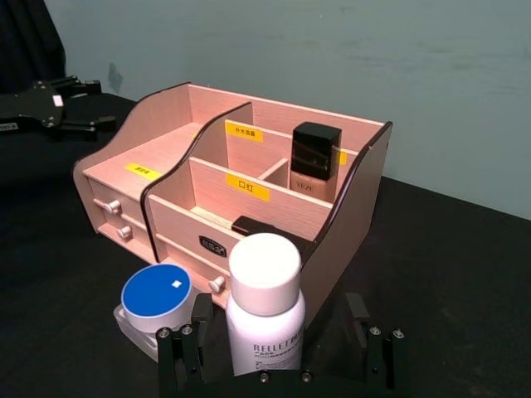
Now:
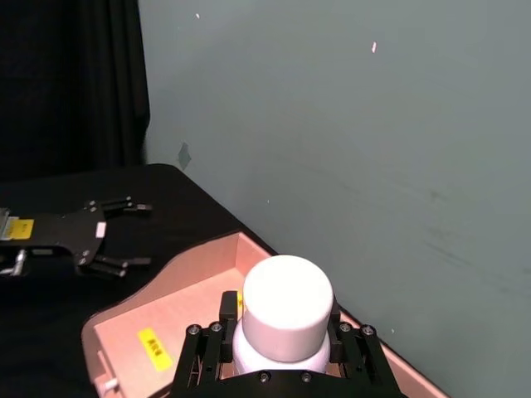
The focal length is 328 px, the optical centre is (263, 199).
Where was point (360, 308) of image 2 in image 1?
hidden
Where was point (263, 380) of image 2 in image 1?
on the gripper
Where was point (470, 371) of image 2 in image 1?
[399, 152]
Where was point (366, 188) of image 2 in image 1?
[289, 30]
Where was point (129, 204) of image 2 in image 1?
[77, 81]
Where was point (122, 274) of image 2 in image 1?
[92, 129]
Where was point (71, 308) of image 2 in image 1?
[53, 199]
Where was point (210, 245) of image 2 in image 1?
[165, 95]
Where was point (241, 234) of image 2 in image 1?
[189, 85]
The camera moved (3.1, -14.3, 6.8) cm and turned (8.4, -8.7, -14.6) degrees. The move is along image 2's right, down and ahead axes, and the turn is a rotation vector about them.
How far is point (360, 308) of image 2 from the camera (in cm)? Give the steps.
In image 1: hidden, so can't triangulate
Depth by eye ≈ 49.6 cm
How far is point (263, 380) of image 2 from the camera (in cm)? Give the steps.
In image 1: it moves with the camera, so can't triangulate
Depth by eye ≈ 9.9 cm
